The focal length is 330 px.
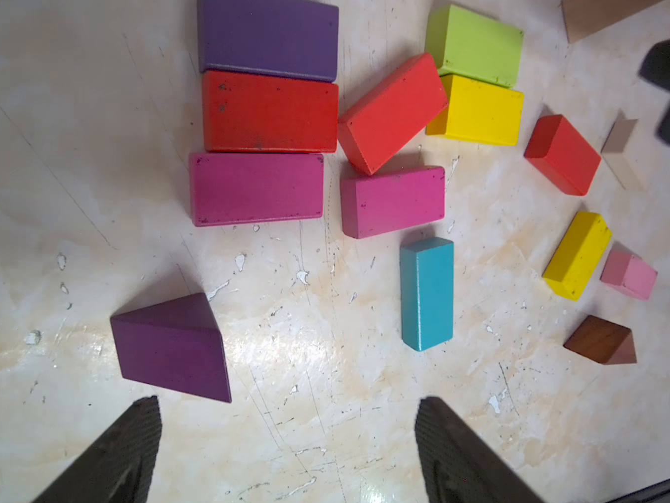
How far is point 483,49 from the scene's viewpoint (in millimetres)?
195

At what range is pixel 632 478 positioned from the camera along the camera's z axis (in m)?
0.496

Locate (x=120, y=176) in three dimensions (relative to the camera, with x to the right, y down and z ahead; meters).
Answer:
(-0.089, -0.029, 0.124)

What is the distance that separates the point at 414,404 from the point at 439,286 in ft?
0.291

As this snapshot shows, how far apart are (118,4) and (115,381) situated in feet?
0.488

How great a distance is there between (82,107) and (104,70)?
1.6cm

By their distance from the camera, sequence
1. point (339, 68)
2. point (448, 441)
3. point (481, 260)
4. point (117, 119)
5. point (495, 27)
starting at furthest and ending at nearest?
point (481, 260)
point (495, 27)
point (339, 68)
point (117, 119)
point (448, 441)

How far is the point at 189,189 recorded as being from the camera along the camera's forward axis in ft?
0.461

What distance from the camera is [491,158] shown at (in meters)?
0.239

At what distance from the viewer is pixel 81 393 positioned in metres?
0.134

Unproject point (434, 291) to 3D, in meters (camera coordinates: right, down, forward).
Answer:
(0.057, 0.021, 0.213)

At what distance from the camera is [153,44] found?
4.76 inches

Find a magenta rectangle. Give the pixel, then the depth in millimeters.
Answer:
(257, 189), 142 millimeters

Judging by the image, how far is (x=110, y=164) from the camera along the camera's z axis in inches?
4.79

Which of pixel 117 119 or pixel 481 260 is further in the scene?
pixel 481 260

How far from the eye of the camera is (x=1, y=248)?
0.108 meters

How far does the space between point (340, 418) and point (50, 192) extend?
0.194 m

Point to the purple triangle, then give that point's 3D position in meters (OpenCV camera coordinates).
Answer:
[171, 346], at (-0.066, 0.035, 0.126)

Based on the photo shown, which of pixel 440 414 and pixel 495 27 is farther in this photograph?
pixel 495 27
